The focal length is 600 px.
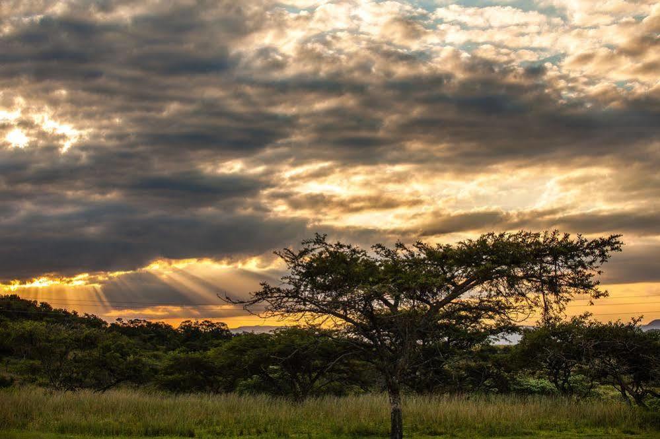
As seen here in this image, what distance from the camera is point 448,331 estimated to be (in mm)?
35438

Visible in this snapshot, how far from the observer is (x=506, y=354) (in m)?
37.1

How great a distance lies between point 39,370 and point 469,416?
33377mm

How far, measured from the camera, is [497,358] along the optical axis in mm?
37312

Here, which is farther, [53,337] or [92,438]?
[53,337]

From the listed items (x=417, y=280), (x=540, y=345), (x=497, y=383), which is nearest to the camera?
(x=417, y=280)

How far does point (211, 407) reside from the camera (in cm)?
2680

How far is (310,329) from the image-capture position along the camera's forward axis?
23.9 metres

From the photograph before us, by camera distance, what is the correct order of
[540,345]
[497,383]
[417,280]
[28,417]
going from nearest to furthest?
[417,280] < [28,417] < [540,345] < [497,383]

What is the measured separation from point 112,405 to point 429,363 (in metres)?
17.3

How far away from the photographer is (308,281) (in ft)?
69.6

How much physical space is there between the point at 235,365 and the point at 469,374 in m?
14.9

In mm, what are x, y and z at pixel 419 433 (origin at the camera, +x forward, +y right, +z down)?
(23797, 3545, 8446)

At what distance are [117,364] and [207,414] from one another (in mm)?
19620

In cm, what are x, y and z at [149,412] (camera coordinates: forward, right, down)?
(2622, -784, 839)

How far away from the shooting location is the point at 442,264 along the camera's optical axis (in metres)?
21.6

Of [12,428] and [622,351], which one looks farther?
[622,351]

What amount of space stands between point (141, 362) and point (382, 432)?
2602cm

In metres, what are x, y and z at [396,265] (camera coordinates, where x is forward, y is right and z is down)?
(22.06, 2.44, 1.67)

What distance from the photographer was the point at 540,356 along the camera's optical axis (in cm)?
3100

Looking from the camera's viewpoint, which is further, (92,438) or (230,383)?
(230,383)

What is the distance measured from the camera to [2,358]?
59.0m

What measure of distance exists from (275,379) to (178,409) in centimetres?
1285
